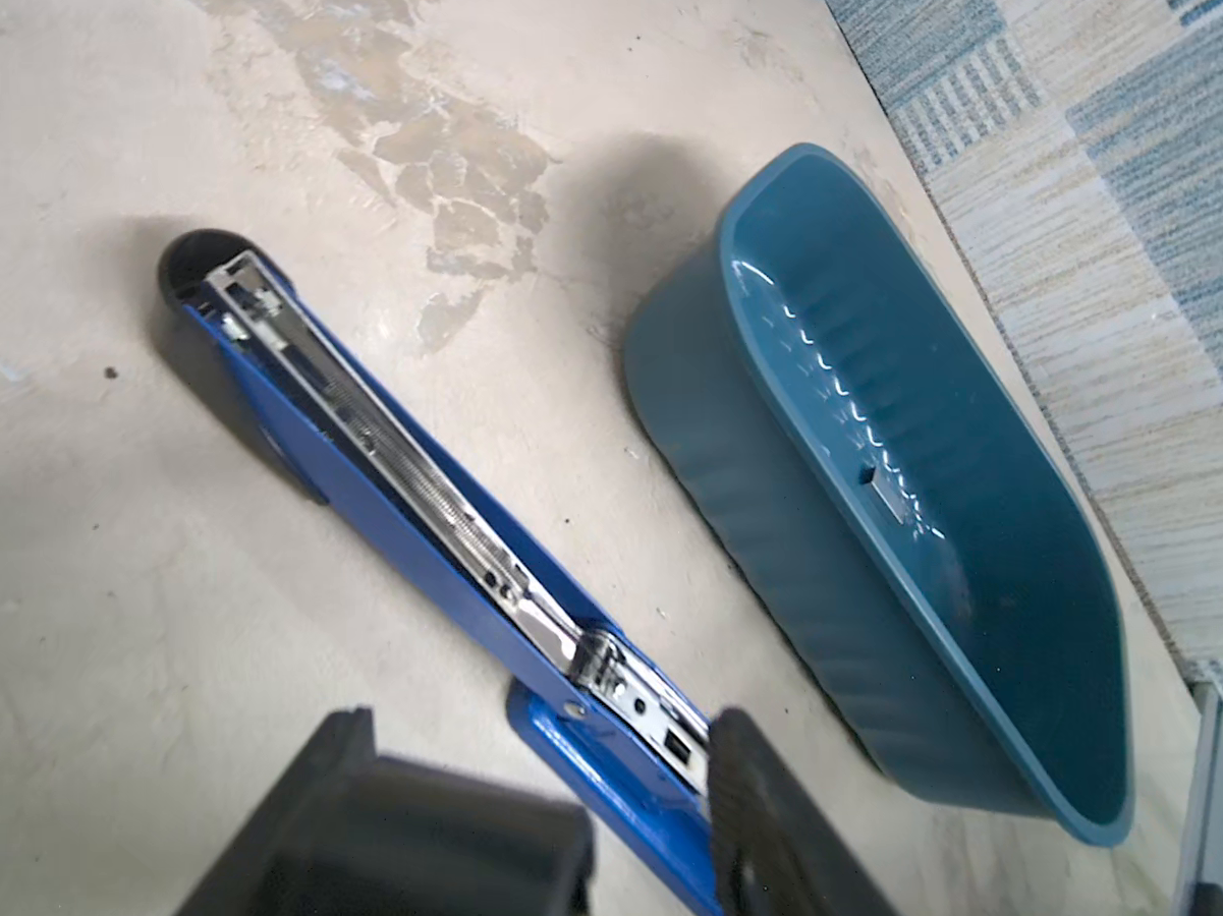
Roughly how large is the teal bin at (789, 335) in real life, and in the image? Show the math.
Real size ≈ 22.8 cm
Edges: (711, 239), (1116, 843)
Size in the image = √((1116 − 711)² + (843 − 239)²) = 727 px
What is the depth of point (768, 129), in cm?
44.4
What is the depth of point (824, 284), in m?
0.341
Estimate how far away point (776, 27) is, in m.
0.526
